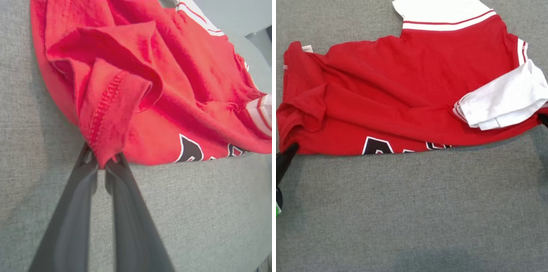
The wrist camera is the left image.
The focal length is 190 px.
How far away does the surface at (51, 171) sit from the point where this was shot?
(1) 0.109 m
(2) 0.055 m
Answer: 1
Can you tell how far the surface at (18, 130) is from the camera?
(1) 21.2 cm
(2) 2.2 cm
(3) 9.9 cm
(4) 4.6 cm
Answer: 3
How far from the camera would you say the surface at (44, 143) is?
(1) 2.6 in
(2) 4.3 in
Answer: 2
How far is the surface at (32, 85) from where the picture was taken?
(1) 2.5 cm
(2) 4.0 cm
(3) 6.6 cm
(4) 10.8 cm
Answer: 4
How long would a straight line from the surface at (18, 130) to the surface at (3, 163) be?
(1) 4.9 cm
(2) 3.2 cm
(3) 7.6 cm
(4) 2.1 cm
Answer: 4
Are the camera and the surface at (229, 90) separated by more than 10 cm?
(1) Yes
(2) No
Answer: 1
